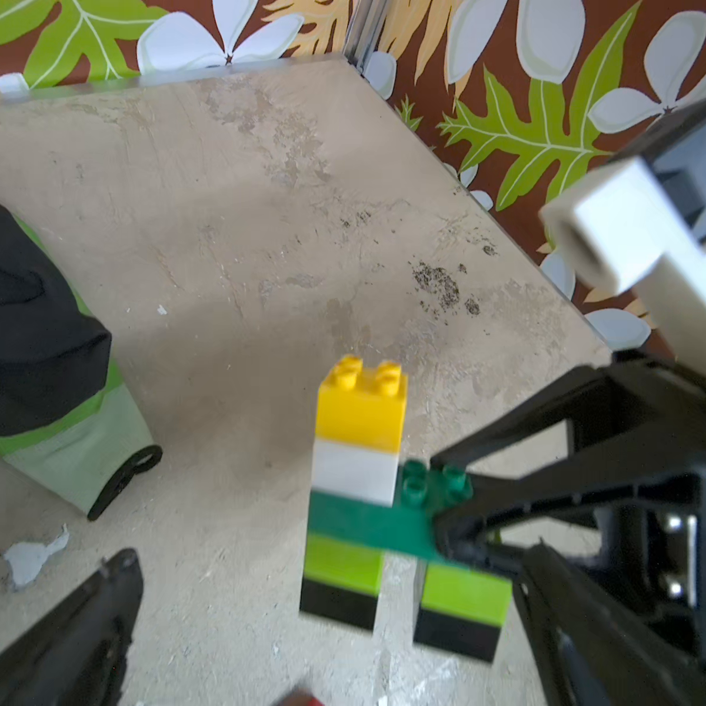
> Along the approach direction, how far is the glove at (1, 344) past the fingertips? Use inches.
6.0 in or so.
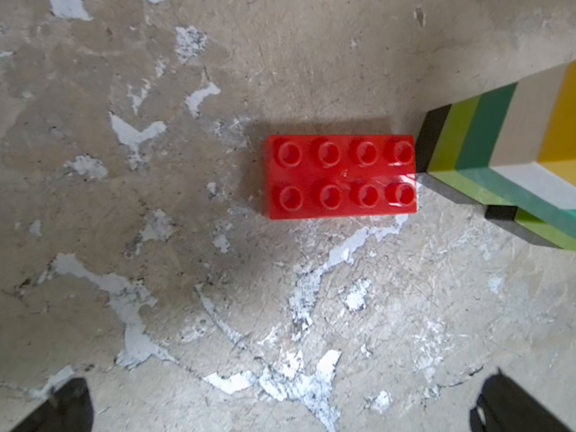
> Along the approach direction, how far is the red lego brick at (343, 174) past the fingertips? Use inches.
3.3 in or so.
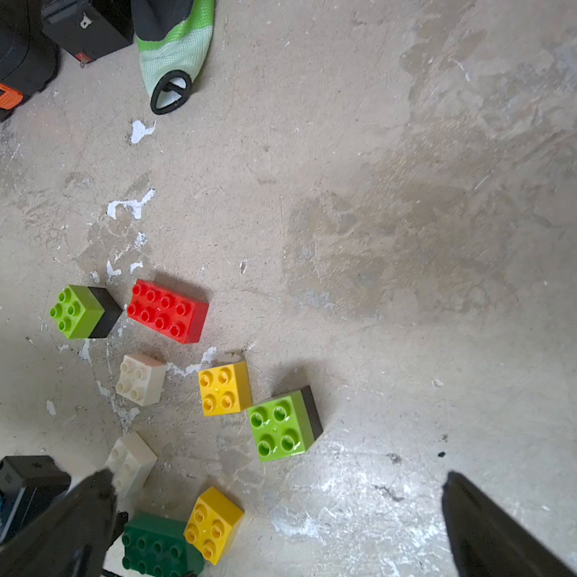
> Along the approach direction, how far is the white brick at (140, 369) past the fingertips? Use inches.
6.3 in or so.
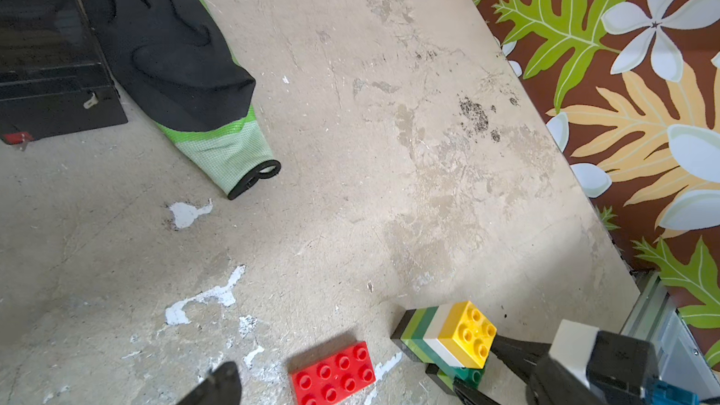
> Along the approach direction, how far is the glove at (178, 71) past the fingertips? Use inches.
8.8 in or so.
